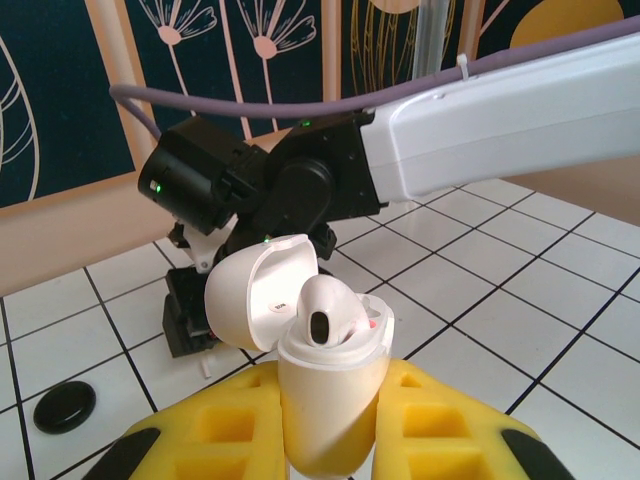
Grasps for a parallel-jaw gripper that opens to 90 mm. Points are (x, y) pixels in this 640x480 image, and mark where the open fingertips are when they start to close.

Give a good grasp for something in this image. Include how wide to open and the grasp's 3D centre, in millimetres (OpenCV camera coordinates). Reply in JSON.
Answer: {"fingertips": [[24, 438], [105, 385]], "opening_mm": 71, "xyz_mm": [-232, 156, 364]}

